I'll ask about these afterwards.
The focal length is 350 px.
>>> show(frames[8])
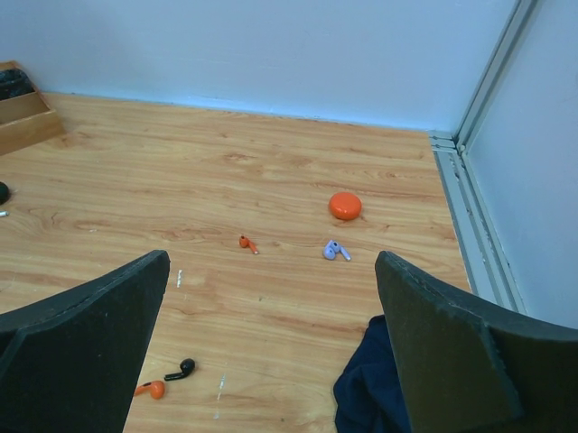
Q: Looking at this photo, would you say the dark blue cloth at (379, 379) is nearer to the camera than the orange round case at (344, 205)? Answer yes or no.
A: yes
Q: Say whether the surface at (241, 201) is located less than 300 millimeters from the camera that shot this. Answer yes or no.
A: no
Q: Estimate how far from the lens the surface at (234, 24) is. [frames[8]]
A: 641 millimeters
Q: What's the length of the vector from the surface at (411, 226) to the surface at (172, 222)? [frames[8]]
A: 354 millimeters
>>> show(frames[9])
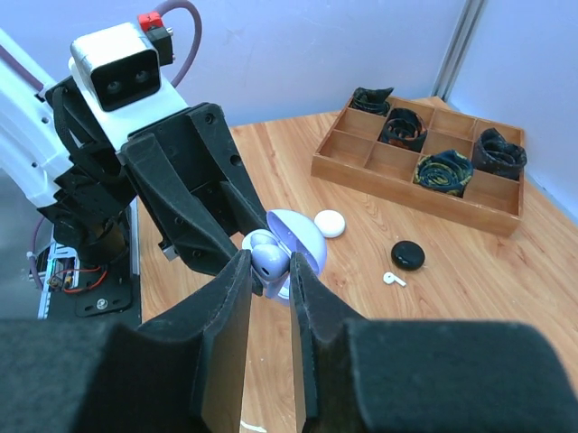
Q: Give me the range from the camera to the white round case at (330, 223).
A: 554 millimeters
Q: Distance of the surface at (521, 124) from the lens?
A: 692 millimeters
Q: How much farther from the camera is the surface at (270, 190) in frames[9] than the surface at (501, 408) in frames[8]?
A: 557 millimeters
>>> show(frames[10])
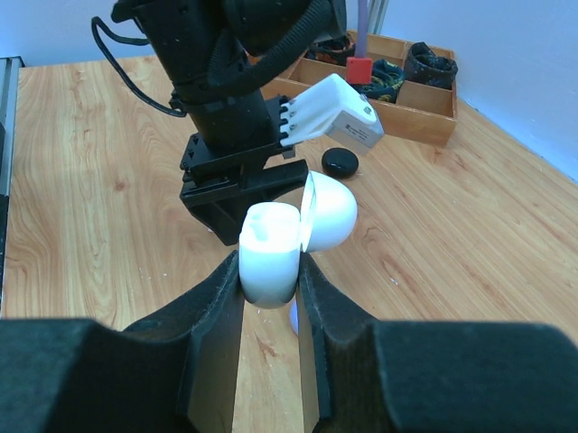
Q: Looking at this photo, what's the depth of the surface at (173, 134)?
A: 495 millimeters
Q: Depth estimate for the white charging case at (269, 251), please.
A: 108 millimeters
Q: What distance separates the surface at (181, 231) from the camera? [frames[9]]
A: 249 millimeters
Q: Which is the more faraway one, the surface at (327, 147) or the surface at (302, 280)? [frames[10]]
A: the surface at (327, 147)
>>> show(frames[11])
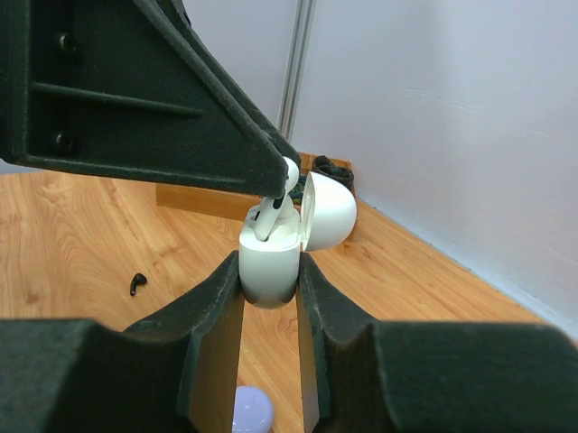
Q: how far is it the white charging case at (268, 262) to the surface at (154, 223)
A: 499 millimeters
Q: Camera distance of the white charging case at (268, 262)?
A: 109 millimeters
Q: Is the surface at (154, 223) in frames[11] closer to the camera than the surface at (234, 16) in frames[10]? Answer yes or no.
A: no
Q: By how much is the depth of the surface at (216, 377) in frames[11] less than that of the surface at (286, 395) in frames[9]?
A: 321 millimeters
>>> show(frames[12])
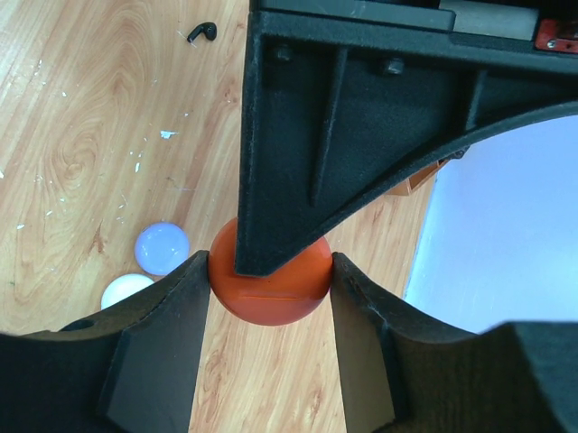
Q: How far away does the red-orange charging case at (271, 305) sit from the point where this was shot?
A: 132 millimeters
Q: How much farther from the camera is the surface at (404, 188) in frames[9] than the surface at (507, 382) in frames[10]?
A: 553 millimeters
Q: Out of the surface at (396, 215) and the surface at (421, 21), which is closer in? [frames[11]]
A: the surface at (421, 21)
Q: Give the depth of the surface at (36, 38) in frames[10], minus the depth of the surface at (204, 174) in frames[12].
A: 233 millimeters
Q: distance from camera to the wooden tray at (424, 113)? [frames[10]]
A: 503 millimeters
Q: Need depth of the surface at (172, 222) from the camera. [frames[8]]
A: 512 millimeters
